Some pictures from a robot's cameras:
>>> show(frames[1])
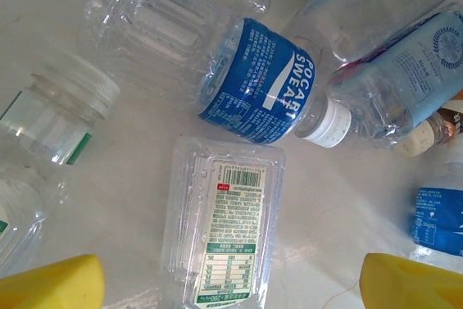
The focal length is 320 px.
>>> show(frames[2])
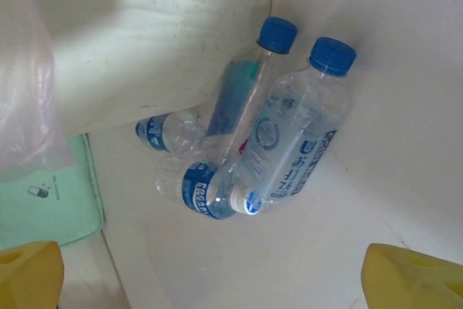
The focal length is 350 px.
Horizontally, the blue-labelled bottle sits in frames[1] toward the right.
